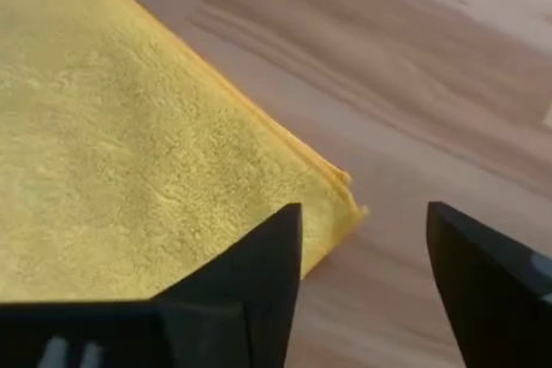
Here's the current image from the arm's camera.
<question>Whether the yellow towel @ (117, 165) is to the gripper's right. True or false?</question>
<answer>false</answer>
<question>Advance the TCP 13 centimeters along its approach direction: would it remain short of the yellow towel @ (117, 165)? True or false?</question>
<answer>false</answer>
